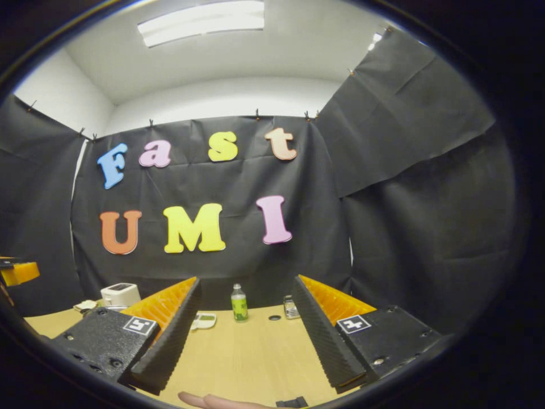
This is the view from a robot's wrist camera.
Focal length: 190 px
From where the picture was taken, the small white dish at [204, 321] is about five hundred eighty millimetres away.
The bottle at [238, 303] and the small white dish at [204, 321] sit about one hundred ninety millimetres from each other.
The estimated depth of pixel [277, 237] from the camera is nine hundred ninety millimetres.
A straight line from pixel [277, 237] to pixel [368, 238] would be five hundred three millimetres long.
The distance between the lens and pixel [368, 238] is eight hundred sixty-three millimetres.
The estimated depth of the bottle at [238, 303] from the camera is six hundred nine millimetres.
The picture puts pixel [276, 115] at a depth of one thousand three hundred fourteen millimetres.
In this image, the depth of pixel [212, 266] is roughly eight hundred ninety-one millimetres.
